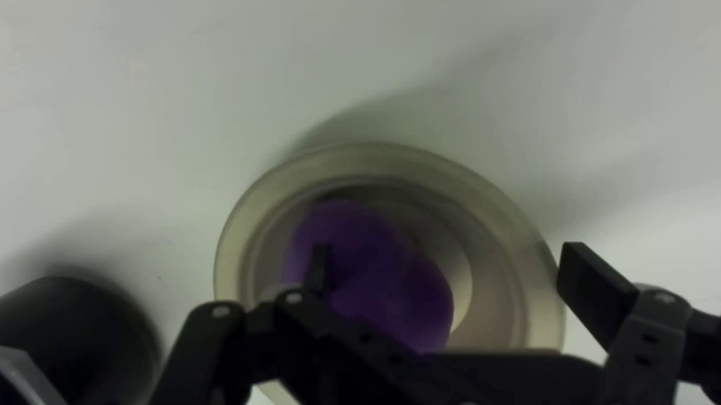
Operator: Guess how far the point at [81, 32] is from the lens. (Unit: cm)
Robot: 21.6
Operator: How much greater is the camera distance to the point at [8, 175] than to the point at [253, 177] (cm)?
Robot: 3.4
Operator: what depth is the plushie located at [364, 248] at
(Unit: cm)
Robot: 17.1
Operator: How far are the point at [8, 175] and the plushie located at [364, 248] from each other (cm)?
Robot: 23.5
Operator: Is the distance from the camera to the point at [460, 296] smaller than the distance from the camera to the point at [325, 379]?
Robot: No.
Operator: Checking: how far is the point at [598, 309] from my camera right now (cm)?
Robot: 13.2
